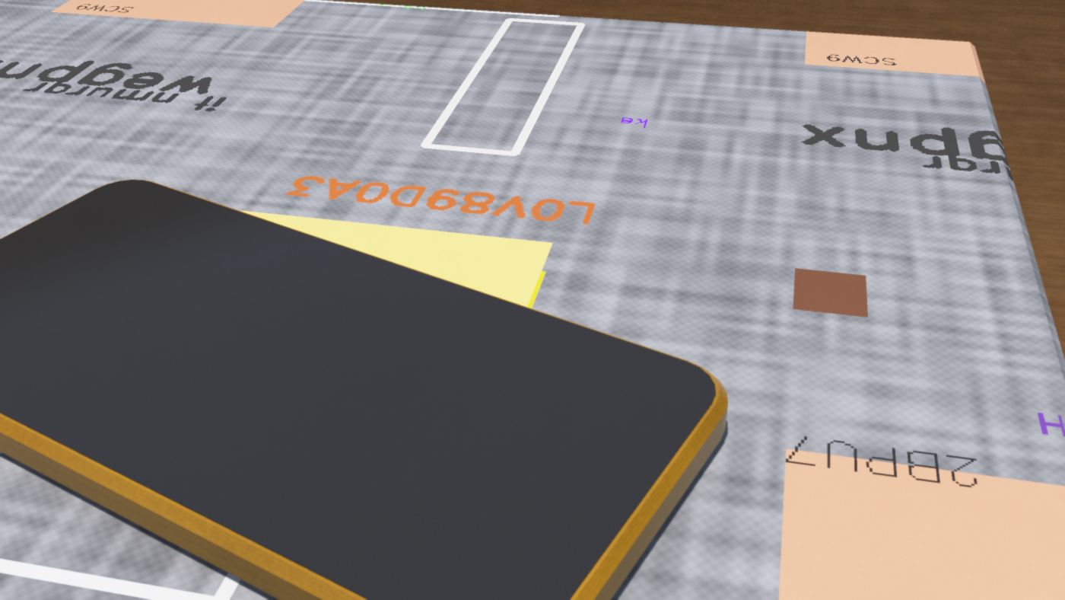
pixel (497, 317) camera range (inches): 7
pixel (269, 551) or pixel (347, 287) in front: pixel (269, 551)
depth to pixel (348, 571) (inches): 6
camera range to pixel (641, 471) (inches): 6
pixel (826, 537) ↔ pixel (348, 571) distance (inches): 3
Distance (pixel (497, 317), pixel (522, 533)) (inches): 2
